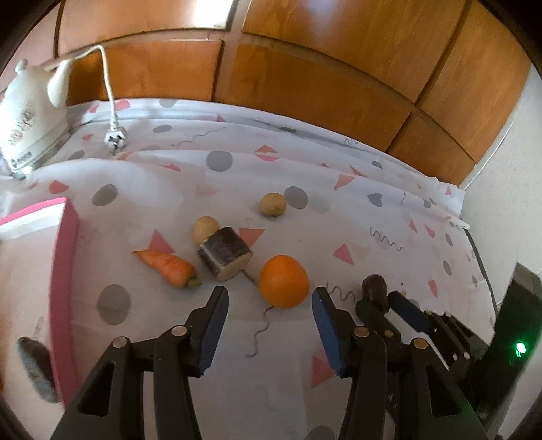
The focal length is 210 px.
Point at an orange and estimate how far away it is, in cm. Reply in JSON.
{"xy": [283, 278], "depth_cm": 13.9}
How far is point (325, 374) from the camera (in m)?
0.133
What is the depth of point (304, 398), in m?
0.117
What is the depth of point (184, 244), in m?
0.164
